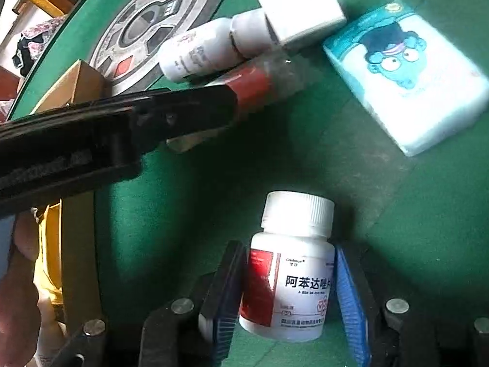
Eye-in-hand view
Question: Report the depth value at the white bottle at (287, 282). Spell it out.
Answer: Ten centimetres

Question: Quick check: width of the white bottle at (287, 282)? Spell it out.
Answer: Three centimetres

